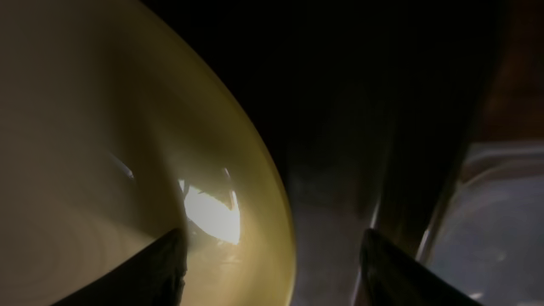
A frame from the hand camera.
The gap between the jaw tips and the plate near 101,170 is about 0.060 m.
